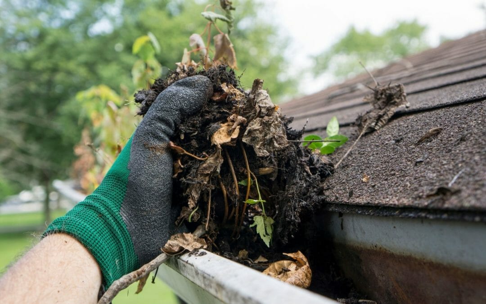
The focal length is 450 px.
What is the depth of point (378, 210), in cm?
30.4
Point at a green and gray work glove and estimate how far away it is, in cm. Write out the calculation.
Location: (136, 189)
Edge pixels: (104, 284), (194, 76)
Size in the image = √((194 - 104)² + (284 - 76)²) = 227 px
True size ≈ 19.0 cm
Distance = focal length · true size / size in the image = 450 · 19.0 / 227 = 37.7 cm
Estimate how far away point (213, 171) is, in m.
0.370
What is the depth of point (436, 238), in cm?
27.5
